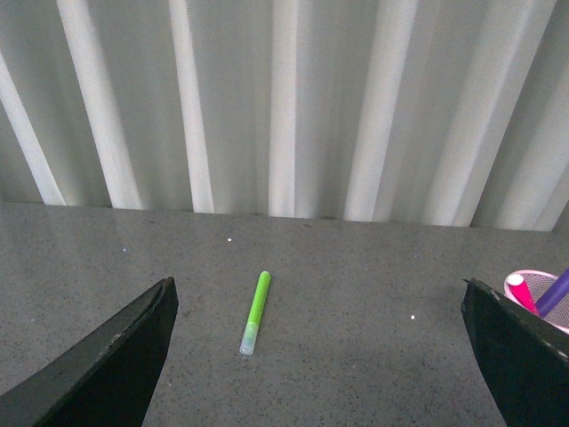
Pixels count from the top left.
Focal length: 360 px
**Question:** Along the direction of approach, how far does the green marker at x=255, y=311 lie ahead of the tips? Roughly is fine. Don't use digits.
**Answer:** Twenty-six centimetres

**Question:** How far is the cup at x=538, y=285 beyond where the jaws currently end, along the gripper axis? Roughly is fine. Don't use digits.
**Answer:** Twenty-four centimetres

**Question:** In image terms, is the cup at x=538, y=285 left of the end effector? (yes/no)
**Answer:** No

**Question:** Is the green marker at x=255, y=311 left or right of the gripper, and by how much? Roughly is fine. Don't use digits.
**Answer:** Five centimetres to the left

**Question:** wrist cam: the green marker at x=255, y=311 above or below the jaws' center line, how far
Roughly is fine. Don't use digits.
**Answer:** Twenty-six centimetres down

